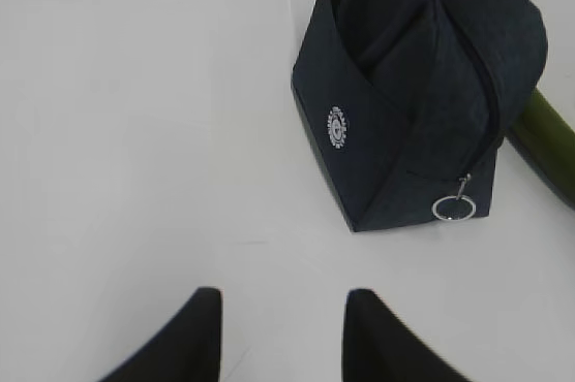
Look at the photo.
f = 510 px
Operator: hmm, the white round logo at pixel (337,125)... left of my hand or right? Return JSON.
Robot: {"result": "right"}
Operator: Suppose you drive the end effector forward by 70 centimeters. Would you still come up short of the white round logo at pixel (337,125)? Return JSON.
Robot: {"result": false}
